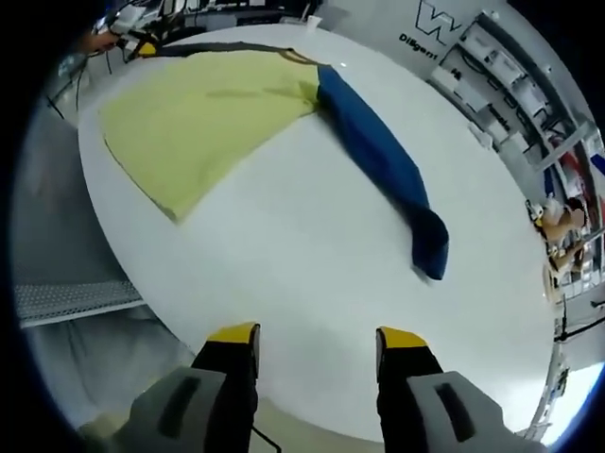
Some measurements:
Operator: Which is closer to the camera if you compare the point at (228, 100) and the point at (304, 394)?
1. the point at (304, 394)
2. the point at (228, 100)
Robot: 1
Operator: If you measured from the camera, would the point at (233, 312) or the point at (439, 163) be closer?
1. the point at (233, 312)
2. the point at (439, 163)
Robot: 1
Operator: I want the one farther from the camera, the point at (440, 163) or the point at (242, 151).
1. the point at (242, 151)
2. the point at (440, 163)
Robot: 2
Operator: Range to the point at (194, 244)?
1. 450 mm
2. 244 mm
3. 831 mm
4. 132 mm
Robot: 4
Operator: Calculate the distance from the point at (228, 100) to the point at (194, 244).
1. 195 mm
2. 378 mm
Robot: 1
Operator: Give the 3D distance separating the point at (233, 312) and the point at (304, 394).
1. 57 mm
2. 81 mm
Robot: 2
